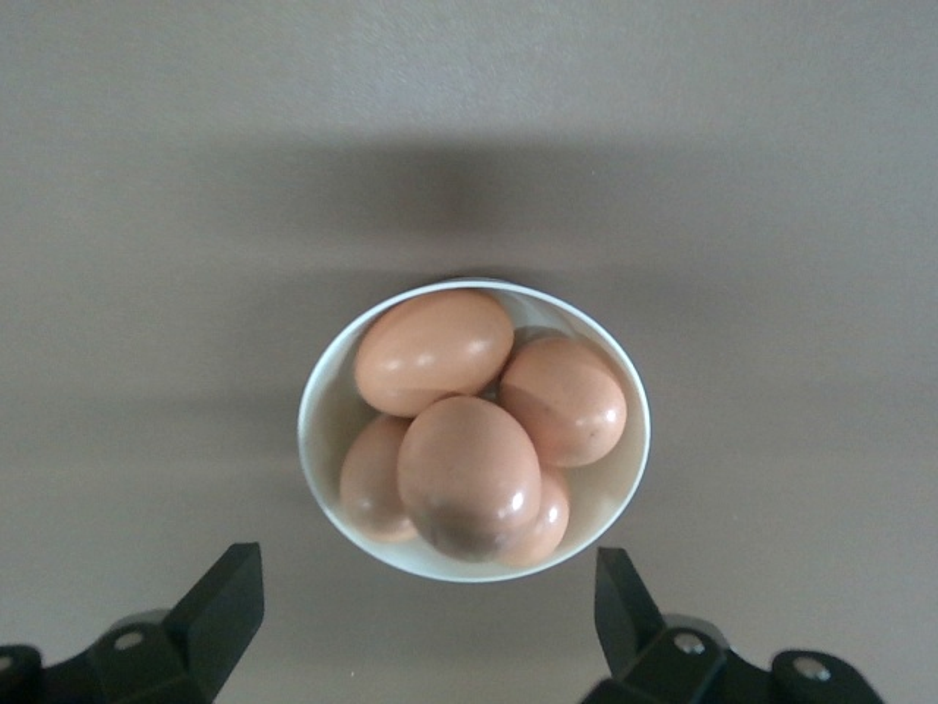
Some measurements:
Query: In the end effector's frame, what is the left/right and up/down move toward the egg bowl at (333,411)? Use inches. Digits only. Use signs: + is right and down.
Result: [-1.6, -1.3]
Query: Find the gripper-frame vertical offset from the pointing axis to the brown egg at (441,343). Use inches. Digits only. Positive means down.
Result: -2.4
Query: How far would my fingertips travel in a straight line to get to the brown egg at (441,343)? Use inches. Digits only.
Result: 2.7
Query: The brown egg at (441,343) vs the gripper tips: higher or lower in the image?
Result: higher
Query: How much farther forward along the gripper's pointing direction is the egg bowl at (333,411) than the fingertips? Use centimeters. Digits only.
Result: 4.9
